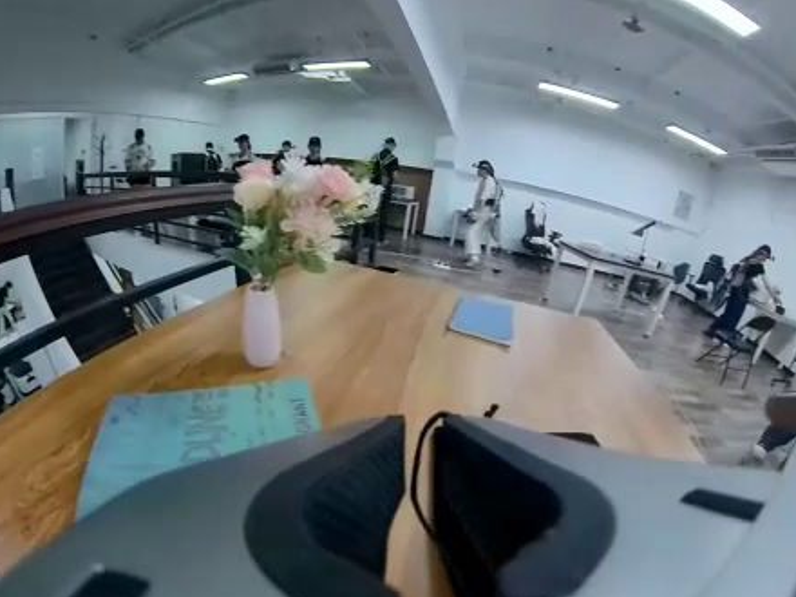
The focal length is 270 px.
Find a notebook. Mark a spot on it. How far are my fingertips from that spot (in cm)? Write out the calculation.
Where the fingertips would meet: pixel (443, 411), depth: about 11.0 cm
Notebook: pixel (478, 317), depth: about 65.8 cm
Ahead = object depth - fingertip depth = 65.8 - 11.0 = 54.8 cm
Right of the fingertips: about 12.3 cm
Down from the fingertips: about 2.4 cm
Distance = sqrt(ahead^2 + right^2 + down^2) = sqrt(54.8^2 + 12.3^2 + 2.4^2) = 56.2 cm
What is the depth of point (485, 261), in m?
4.267
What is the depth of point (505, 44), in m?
2.945
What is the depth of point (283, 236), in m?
0.262
